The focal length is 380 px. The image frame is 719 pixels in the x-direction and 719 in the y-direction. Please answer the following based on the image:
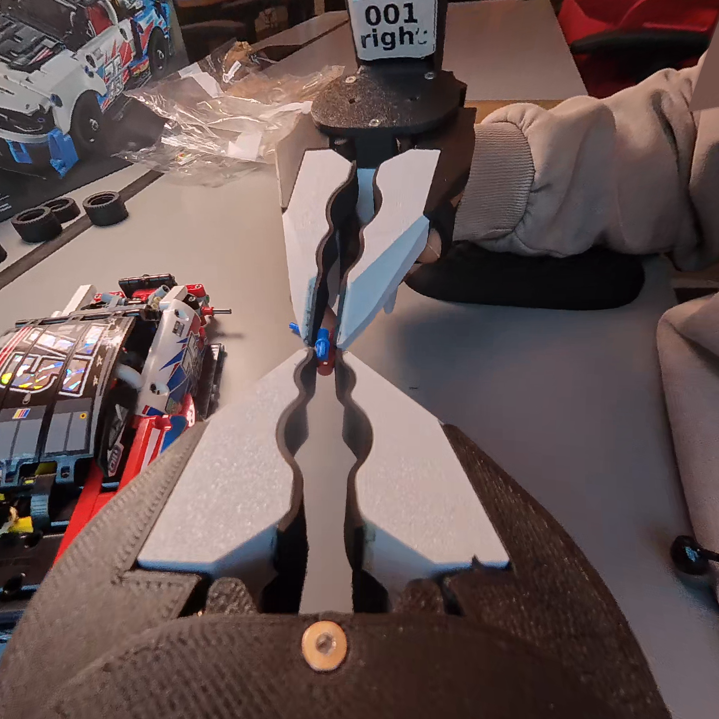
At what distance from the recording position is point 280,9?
343.4cm

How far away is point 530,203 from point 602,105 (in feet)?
0.216

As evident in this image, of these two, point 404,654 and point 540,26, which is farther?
point 540,26

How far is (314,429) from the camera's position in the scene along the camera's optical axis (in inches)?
8.99

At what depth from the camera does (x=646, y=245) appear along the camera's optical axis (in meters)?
0.301

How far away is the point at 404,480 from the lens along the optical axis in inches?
3.12

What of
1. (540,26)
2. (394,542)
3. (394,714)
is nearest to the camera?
(394,714)

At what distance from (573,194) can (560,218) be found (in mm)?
16

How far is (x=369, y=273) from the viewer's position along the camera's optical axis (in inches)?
5.91

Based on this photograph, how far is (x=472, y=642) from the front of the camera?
0.161ft

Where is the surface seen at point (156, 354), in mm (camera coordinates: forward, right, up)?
(209, -119, 2)

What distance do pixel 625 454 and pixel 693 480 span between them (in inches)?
1.12

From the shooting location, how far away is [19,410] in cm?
15.6

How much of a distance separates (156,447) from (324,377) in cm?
11.8

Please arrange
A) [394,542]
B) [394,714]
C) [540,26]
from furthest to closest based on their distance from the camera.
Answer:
[540,26]
[394,542]
[394,714]

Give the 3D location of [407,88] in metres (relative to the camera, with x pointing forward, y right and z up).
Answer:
(0.198, 0.021, 0.130)

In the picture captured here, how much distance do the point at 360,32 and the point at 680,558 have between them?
28.0 cm

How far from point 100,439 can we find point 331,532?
0.118 meters

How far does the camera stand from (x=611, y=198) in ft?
0.915

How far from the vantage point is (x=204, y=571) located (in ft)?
0.190

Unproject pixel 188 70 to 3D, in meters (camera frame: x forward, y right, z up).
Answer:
(0.570, -0.258, 0.421)

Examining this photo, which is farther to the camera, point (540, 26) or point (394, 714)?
point (540, 26)
